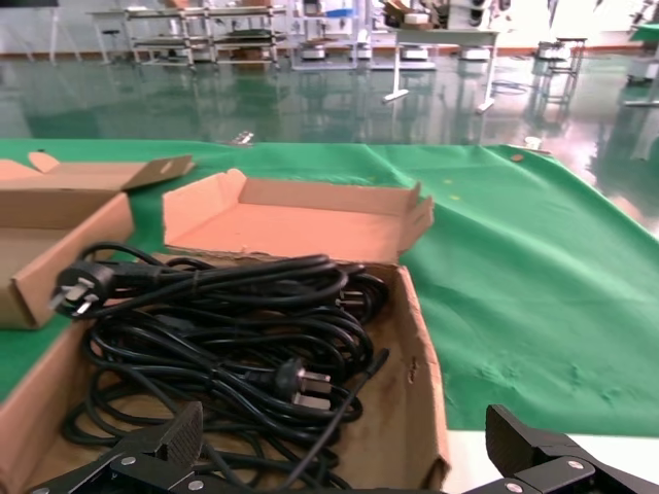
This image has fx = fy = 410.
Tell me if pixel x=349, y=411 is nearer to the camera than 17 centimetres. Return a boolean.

False

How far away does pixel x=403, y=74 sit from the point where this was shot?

422.3 centimetres.

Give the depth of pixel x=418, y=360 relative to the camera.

25.5 centimetres.

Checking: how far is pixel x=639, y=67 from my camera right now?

372.1 centimetres.

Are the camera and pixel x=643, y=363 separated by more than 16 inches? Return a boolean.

False

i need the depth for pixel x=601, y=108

317.2 centimetres.

